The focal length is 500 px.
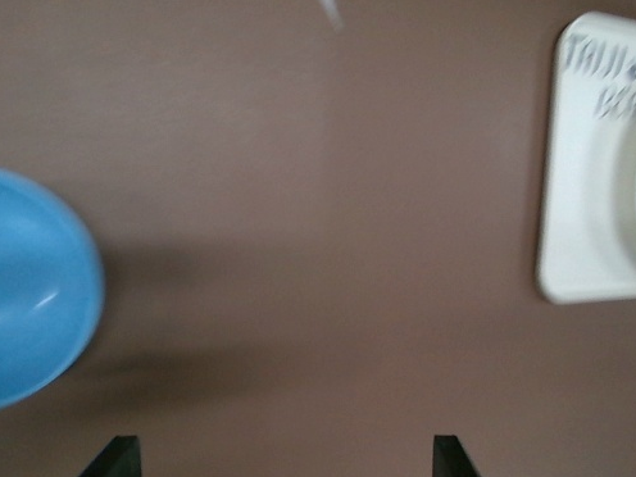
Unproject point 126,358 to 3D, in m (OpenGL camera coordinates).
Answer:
(-0.135, -0.085, -0.346)

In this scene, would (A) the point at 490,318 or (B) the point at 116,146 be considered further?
(A) the point at 490,318

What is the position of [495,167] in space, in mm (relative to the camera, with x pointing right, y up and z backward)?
(159, 64, -447)

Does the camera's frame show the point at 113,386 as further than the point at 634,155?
No

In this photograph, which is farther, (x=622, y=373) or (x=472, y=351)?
(x=622, y=373)

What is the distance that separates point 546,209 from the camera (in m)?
0.471

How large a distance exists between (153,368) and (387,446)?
219mm

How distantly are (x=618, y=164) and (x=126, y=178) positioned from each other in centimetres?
46.8

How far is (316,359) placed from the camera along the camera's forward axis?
40.0cm

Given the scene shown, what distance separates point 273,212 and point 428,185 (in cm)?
13.8

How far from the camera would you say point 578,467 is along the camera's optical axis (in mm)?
529

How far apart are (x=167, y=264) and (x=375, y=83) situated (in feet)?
0.693

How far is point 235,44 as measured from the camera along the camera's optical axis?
353 millimetres

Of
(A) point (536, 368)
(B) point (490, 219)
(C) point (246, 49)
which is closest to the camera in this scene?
(C) point (246, 49)

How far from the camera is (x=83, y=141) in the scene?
0.323 meters

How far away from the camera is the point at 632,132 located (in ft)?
1.666

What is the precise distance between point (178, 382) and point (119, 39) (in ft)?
0.786

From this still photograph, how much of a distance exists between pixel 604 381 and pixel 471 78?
35.8 cm

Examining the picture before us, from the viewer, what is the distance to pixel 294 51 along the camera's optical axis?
0.370m

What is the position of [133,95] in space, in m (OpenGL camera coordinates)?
(-0.122, 0.094, -0.332)

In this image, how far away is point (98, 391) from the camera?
0.341 m

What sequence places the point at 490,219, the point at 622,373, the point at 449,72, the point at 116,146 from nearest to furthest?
1. the point at 116,146
2. the point at 449,72
3. the point at 490,219
4. the point at 622,373

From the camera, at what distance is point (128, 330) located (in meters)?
0.345
